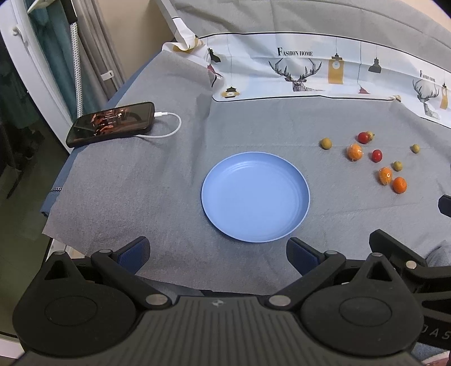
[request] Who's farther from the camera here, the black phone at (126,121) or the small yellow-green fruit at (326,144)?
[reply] The small yellow-green fruit
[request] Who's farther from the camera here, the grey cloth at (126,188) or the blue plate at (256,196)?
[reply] The blue plate
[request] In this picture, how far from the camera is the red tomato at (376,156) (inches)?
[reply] Approximately 16 inches
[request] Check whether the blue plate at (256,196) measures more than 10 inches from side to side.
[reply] No
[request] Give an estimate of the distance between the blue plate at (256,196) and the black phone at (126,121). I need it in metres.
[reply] Approximately 0.27 metres
